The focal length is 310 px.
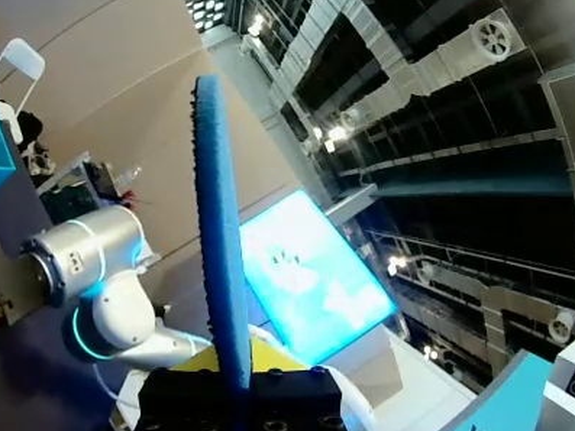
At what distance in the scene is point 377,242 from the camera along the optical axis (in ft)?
28.685

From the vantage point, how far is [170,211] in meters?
2.200

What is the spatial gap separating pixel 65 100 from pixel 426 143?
627.4 cm

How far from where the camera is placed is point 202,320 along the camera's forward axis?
6.811 feet

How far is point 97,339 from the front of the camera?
1.152 feet

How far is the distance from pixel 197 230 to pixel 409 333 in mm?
8366

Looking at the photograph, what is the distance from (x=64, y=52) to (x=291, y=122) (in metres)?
7.169

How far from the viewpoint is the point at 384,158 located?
7.310 meters

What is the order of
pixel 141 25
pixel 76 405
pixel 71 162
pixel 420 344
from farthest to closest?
pixel 420 344 → pixel 141 25 → pixel 71 162 → pixel 76 405

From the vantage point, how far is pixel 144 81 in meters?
2.310

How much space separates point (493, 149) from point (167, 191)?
17.329ft

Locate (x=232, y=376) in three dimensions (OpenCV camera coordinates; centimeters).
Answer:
(-1.5, 4.6, 7.8)

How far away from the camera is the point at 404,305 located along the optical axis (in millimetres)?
8457

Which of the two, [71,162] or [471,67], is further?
[471,67]

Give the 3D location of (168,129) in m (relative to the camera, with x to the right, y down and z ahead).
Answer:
(-0.949, -0.711, 2.288)

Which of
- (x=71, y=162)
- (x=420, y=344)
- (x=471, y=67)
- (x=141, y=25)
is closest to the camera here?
(x=71, y=162)

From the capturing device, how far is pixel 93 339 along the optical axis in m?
0.351

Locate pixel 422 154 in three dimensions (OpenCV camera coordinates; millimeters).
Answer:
(3008, -1345, 6232)

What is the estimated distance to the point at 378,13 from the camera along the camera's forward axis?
162.17 inches

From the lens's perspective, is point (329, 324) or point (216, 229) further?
point (329, 324)

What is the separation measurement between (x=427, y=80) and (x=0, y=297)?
17.090 feet

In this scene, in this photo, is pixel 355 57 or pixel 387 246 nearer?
pixel 355 57

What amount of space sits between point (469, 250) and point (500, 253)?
0.903 m
